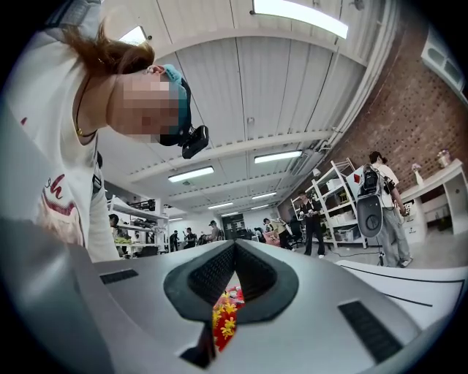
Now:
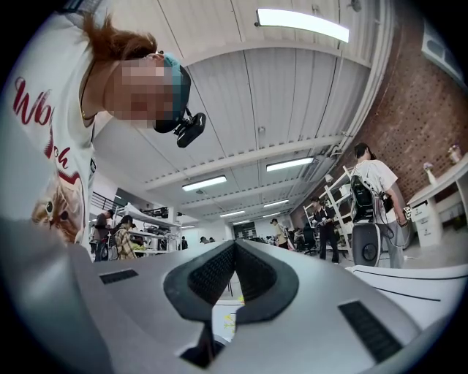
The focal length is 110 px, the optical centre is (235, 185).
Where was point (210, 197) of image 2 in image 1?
[197, 189]
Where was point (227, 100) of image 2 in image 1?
[216, 88]
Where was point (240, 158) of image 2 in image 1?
[228, 149]
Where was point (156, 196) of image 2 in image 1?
[141, 188]
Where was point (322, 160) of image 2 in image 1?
[310, 154]
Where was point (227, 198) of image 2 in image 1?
[215, 190]
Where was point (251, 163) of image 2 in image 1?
[239, 155]
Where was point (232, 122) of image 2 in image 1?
[221, 111]
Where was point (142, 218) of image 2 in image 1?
[129, 210]
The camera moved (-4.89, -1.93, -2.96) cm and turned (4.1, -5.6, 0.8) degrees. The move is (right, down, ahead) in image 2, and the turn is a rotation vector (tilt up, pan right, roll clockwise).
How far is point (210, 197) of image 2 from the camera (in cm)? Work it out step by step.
Same point in image 1: (197, 189)
Lens distortion: small
Without the rotation = (197, 189) rotated by (-4.1, 5.6, -0.8) degrees = (209, 197)
Disparity in x = 209 - 210 = -1 px, too small to triangulate
Depth by eye ≈ 441.4 cm
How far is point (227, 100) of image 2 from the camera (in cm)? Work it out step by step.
Same point in image 1: (216, 88)
Lens distortion: too large to triangulate
Depth by eye ≈ 146.6 cm
